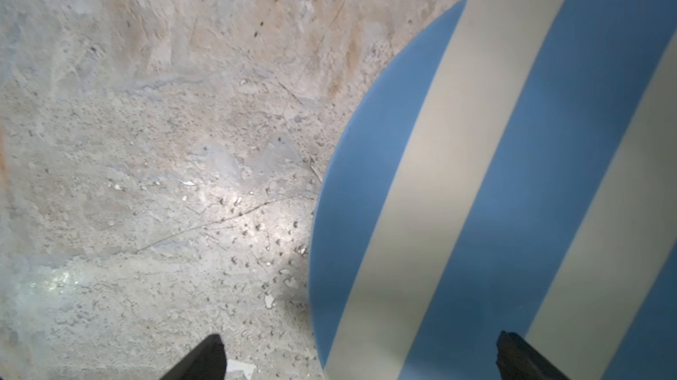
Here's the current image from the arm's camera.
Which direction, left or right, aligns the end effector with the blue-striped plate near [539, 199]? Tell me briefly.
Relative to my fingers, the blue-striped plate near [539, 199] is on my right.
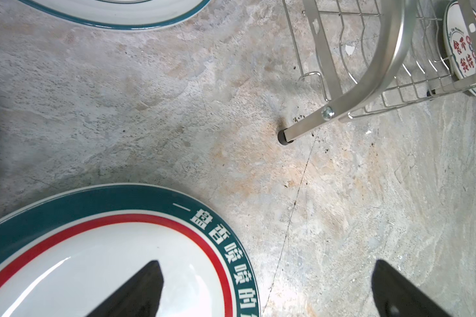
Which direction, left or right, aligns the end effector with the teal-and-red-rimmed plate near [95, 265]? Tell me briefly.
Relative to my fingers, the teal-and-red-rimmed plate near [95, 265] is on my left.
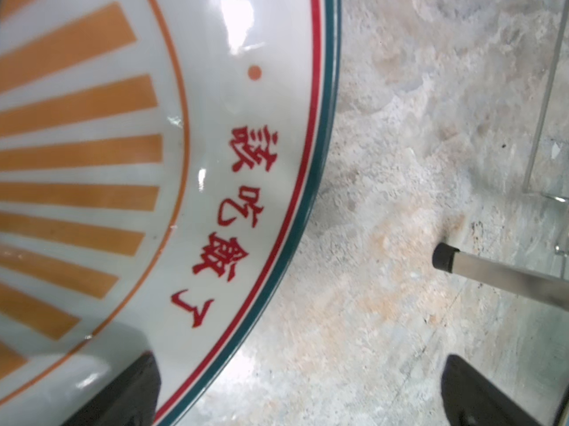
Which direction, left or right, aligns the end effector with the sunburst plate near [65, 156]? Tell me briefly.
Relative to my fingers, the sunburst plate near [65, 156] is on my left.
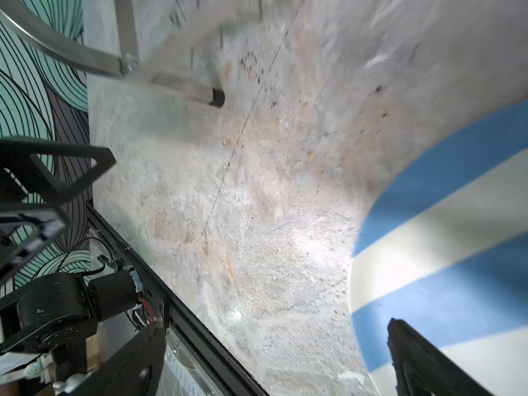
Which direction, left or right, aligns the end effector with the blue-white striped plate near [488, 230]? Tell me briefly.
Relative to my fingers, the blue-white striped plate near [488, 230] is on my right.
